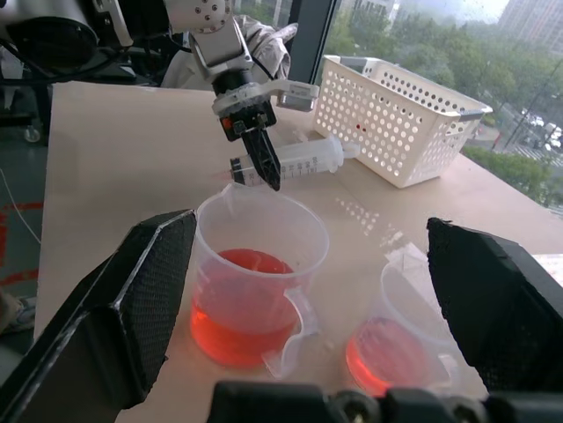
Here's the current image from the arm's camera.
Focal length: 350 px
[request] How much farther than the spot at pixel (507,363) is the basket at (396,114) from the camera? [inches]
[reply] Approx. 16.9in.
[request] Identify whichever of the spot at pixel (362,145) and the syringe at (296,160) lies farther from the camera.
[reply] The spot at pixel (362,145).
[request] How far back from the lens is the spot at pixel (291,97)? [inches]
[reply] Approx. 14.1in.
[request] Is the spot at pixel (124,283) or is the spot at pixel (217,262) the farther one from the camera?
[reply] The spot at pixel (217,262).
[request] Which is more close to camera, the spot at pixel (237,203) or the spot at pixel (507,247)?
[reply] The spot at pixel (507,247).
